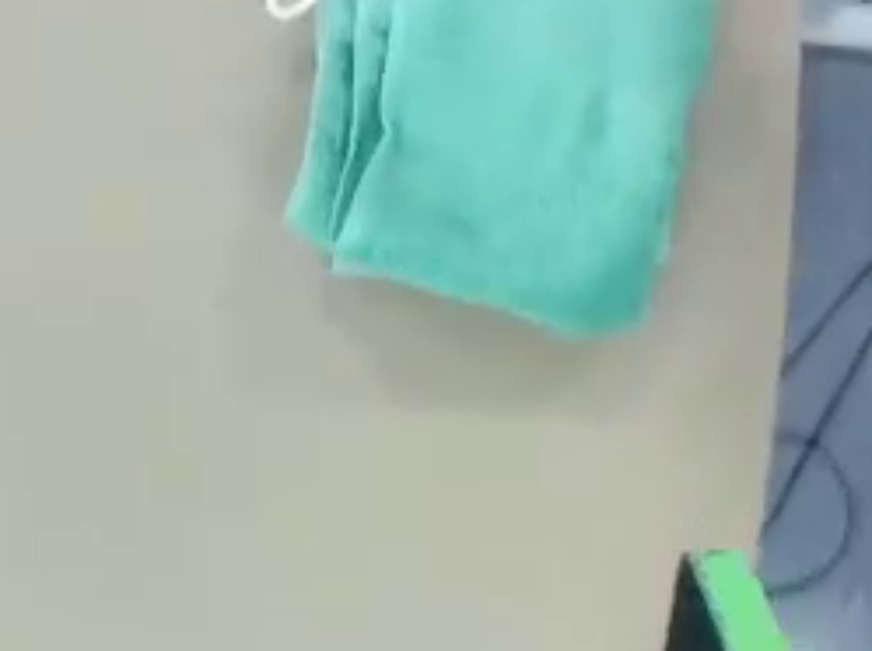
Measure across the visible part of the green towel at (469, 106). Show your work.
True size ≈ 18.5 cm
Endpoints: (316, 73), (685, 154)
Size in the image = sqrt((685 - 316)^2 + (154 - 73)^2) = 378 px
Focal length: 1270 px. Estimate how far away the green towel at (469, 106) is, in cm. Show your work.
Depth = focal length * true size / size in the image = 1270 * 18.5 / 378 = 62.2 cm
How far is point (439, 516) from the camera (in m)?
0.63
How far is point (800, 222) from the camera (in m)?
1.47
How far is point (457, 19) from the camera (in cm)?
61.0
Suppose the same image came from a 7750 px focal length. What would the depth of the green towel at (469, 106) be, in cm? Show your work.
Depth = focal length * true size / size in the image = 7750 * 18.5 / 378 = 379.3 cm
